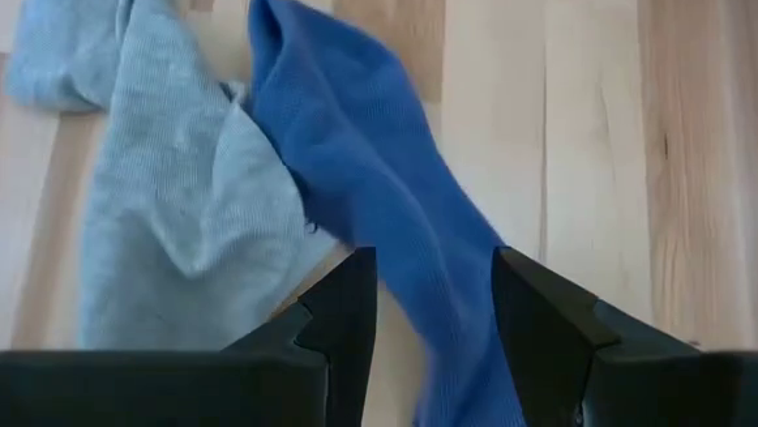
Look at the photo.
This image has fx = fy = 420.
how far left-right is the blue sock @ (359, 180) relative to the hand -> It's 2.1 centimetres to the left.
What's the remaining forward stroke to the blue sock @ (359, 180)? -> 2.8 centimetres or so.
